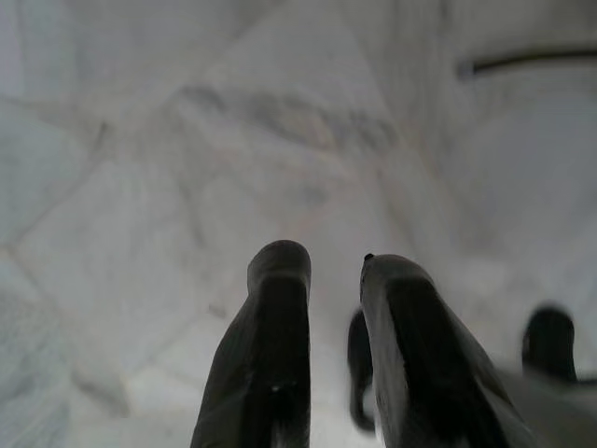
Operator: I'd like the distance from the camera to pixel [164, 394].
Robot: Maybe 63.6 centimetres.
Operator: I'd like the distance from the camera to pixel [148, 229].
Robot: Maybe 65.2 centimetres.
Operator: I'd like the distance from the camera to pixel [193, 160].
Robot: Maybe 65.5 centimetres.
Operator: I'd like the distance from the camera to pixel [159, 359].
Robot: Maybe 63.9 centimetres.
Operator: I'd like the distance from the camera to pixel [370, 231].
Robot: Maybe 63.6 centimetres.
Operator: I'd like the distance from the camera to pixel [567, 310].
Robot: Maybe 61.8 centimetres.
